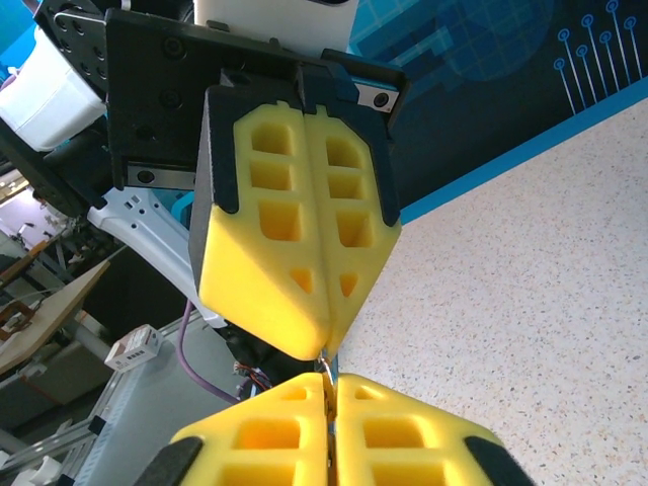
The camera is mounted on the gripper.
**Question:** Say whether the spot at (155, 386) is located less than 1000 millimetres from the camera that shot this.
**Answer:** Yes

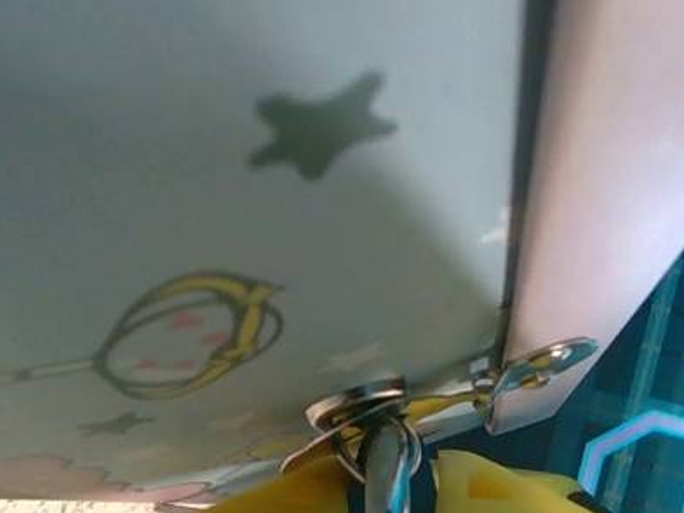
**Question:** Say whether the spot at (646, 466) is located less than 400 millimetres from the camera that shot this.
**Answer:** No

